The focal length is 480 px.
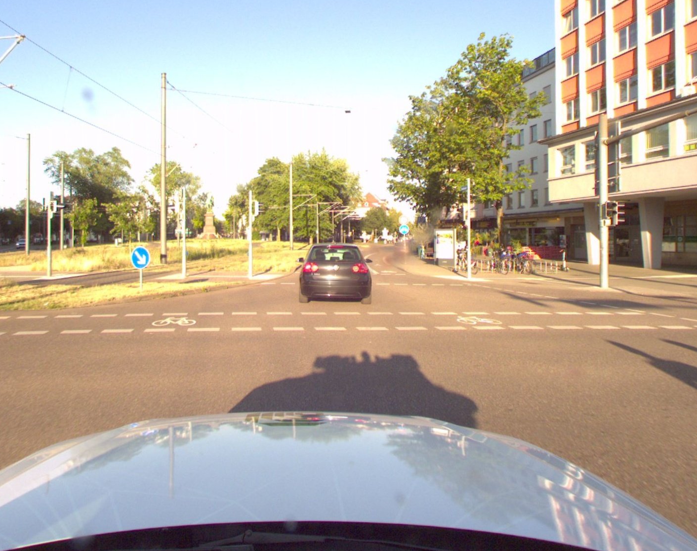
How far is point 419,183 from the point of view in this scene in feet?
141

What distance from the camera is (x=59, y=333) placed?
23.0 feet

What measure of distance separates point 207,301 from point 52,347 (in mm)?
5091

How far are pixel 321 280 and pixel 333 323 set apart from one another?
214cm

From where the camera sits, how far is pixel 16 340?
6634 mm

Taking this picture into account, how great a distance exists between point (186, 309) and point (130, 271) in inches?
511

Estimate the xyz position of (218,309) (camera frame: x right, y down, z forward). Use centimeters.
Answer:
(-281, 71, 994)

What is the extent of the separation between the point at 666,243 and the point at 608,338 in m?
30.6

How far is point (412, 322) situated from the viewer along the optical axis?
9051mm

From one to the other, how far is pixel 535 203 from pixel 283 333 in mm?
43494

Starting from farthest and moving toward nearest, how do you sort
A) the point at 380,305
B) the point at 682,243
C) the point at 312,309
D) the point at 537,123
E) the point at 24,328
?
1. the point at 537,123
2. the point at 682,243
3. the point at 380,305
4. the point at 312,309
5. the point at 24,328

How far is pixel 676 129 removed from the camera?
24.7 meters

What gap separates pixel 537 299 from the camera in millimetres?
13962

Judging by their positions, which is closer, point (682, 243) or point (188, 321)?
point (188, 321)

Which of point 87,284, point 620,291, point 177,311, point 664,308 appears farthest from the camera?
point 620,291

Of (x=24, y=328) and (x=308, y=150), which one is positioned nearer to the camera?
(x=24, y=328)

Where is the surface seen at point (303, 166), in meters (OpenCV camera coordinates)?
(-7.79, -17.40, 75.77)

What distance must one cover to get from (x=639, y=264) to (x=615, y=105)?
32.7 feet

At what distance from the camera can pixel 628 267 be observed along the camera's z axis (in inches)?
1187

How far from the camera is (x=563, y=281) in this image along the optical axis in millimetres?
21425

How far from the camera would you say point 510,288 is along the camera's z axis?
57.7 feet

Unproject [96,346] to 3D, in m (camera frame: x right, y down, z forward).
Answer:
(-3.56, 0.99, 6.37)
